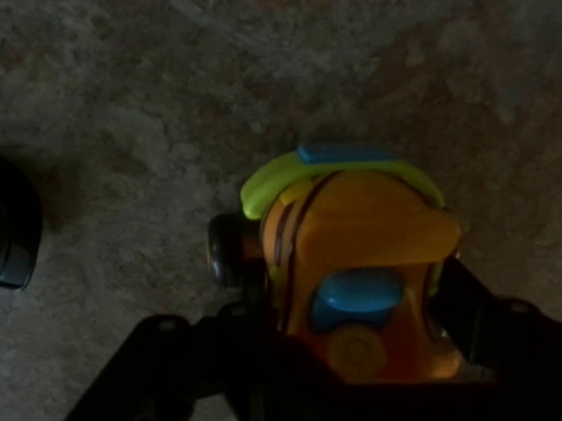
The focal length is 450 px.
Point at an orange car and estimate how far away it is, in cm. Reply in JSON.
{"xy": [333, 248], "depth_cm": 13.2}
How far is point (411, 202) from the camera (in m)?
0.137
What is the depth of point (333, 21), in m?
0.160
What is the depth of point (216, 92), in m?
0.163
